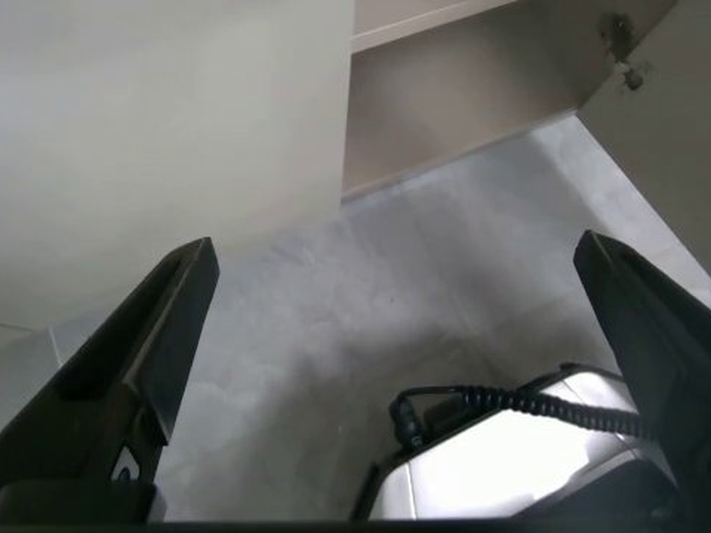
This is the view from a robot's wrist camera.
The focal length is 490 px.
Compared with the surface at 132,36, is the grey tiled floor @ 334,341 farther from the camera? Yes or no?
Yes.
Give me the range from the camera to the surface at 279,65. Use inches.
About 12.3 inches.
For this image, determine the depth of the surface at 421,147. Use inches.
About 25.1 inches.
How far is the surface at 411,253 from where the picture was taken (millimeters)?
About 727 millimeters.
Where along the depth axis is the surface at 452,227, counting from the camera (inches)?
About 29.2 inches.
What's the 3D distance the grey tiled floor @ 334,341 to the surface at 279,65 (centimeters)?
About 44.6 centimeters.
